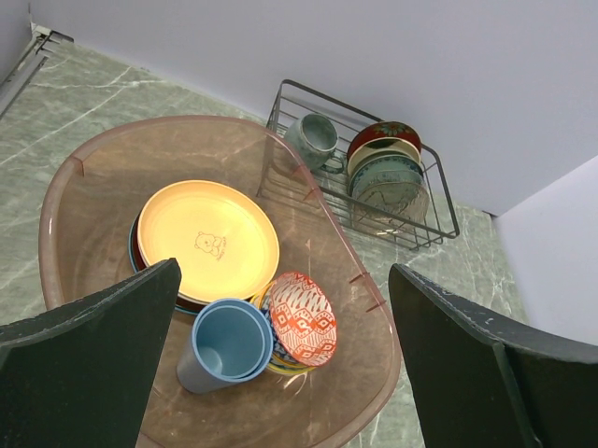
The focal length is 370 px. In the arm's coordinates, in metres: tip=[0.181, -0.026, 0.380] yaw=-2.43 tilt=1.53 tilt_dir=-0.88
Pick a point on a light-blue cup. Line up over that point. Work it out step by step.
Light-blue cup: pixel (229, 345)
Going straight down, the gripper lands at: (136, 413)
Offset right in the image: about 0.081 m
Offset up in the image: about 0.078 m
Image right, in the arm's axes = (cos(yaw), sin(yaw)) = (cos(-2.43), sin(-2.43)) = (-0.757, -0.653)
Image up, in the arm's axes = (-sin(yaw), cos(yaw)) = (0.653, -0.757)
Move = offset right * image right + offset up * image up = 0.081 * (-0.757, -0.653) + 0.078 * (0.653, -0.757) = (-0.010, -0.112) m
New position = tip + move = (0.181, -0.026) + (-0.010, -0.112) = (0.171, -0.138) m
Distance to move = sqrt((-0.010)^2 + (-0.112)^2) = 0.112 m
Lined up before moving (within 0.02 m)? 0.112 >= 0.02, so no
